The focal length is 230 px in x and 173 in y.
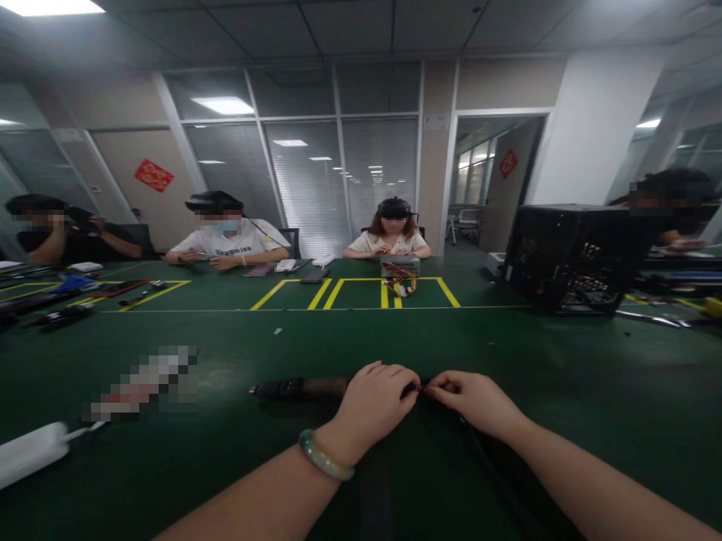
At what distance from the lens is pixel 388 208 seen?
3.979 feet

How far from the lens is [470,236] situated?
4675 mm

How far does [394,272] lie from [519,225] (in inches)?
18.25

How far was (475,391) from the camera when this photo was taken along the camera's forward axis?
310 mm

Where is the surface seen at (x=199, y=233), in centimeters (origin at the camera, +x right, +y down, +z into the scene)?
(-84.8, -25.9, 130.2)

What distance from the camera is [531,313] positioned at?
0.60m

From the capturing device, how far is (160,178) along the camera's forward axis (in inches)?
120.67

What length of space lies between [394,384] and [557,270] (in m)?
0.55

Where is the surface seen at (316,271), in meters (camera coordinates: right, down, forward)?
(-0.197, 0.008, 1.080)

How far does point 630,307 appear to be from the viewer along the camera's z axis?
2.015 feet

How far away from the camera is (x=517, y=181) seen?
2.73 m

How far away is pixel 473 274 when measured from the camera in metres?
1.01

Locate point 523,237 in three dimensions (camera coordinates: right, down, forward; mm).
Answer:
(511, -138, 688)

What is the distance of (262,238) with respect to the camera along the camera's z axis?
1.25m

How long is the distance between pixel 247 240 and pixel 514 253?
4.140ft

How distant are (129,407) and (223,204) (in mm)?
1049
